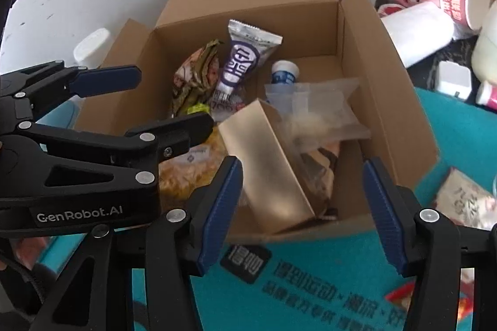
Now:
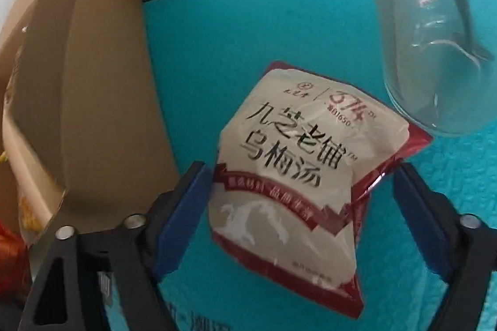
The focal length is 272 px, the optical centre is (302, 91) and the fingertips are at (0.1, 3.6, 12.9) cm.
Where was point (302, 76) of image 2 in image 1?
[467, 178]
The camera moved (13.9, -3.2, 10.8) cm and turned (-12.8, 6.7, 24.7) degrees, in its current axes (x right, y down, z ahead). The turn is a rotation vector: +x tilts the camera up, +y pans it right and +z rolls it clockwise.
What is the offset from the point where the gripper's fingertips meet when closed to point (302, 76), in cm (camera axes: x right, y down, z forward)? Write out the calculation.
In image 1: (467, 178)
Lens distortion: too large to triangulate
Depth by eye ≈ 13.6 cm
Right of the camera = (x - centre x) * depth / focal length = (302 - 302) * 13.6 / 272 = 0.0 cm
Down from the camera = (y - centre y) * depth / focal length = (76 - 91) * 13.6 / 272 = -0.8 cm
Offset = (right, down, depth) - fingertips = (0.0, -0.8, 13.6) - (0.1, 3.6, 12.9) = (-0.1, -4.4, 0.7) cm
Between the fingers? no
